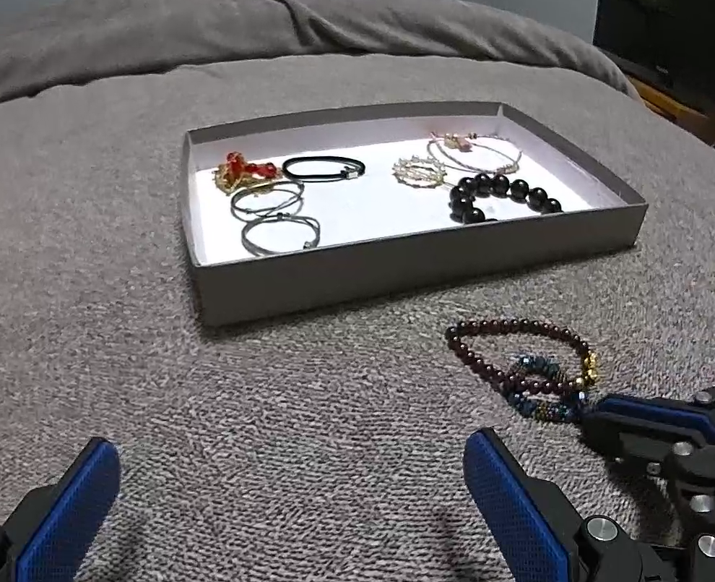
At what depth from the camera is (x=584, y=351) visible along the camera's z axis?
196 millimetres

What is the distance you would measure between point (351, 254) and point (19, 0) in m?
2.365

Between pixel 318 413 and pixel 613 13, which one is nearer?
pixel 318 413

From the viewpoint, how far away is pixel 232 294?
0.190 m

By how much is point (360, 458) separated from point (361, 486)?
12 mm

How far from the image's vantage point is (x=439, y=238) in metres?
0.207

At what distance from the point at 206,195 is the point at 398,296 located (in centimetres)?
16.2

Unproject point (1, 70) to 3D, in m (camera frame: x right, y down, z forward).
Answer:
(-0.605, -0.411, 0.527)

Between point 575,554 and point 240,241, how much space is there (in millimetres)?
232

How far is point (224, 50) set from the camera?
24.67 inches

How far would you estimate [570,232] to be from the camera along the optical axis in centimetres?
24.0

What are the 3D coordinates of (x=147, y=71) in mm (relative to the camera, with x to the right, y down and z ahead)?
(-326, -364, 602)

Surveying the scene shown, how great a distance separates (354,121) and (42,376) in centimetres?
29.8

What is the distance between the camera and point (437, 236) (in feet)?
0.676

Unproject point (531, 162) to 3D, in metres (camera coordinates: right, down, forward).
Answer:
(0.157, -0.114, 0.365)

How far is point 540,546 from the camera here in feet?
0.230

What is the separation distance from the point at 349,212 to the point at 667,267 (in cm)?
23.0

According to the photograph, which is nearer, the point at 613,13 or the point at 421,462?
the point at 421,462

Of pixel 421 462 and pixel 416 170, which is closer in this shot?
pixel 421 462

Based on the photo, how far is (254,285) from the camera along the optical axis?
0.626 ft

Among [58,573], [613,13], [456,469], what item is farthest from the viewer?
[613,13]

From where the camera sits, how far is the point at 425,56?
27.72 inches

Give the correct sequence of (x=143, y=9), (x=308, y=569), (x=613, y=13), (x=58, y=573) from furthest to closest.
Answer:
(x=613, y=13) > (x=143, y=9) > (x=308, y=569) > (x=58, y=573)
